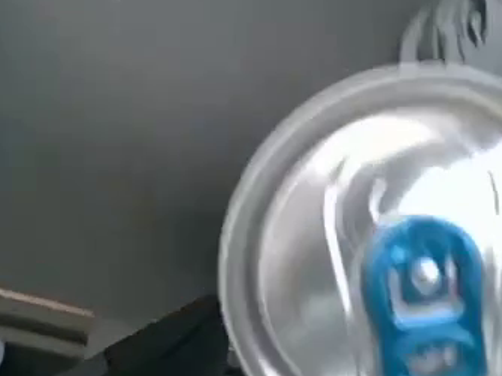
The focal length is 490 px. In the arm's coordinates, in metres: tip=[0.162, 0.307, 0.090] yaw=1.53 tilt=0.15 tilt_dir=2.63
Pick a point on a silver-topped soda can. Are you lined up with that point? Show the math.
Silver-topped soda can: pixel (420, 260)
Where the gripper would land: (371, 306)
Error right in the image: about 0.000 m
Error up in the image: about 0.023 m
Image right, in the arm's axes = (cos(yaw), sin(yaw)) = (cos(1.53), sin(1.53)) = (0.041, 0.999)
Image up, in the arm's axes = (-sin(yaw), cos(yaw)) = (-0.999, 0.041)
Move = error right * image right + error up * image up = 0.000 * (0.041, 0.999) + 0.023 * (-0.999, 0.041) = (-0.023, 0.001) m
Target = tip + move = (0.162, 0.307) + (-0.023, 0.001) = (0.139, 0.308) m
Distance to move = sqrt((-0.023)^2 + 0.001^2) = 0.023 m
Lined up (within 0.02 m)? 0.023 >= 0.02, so no
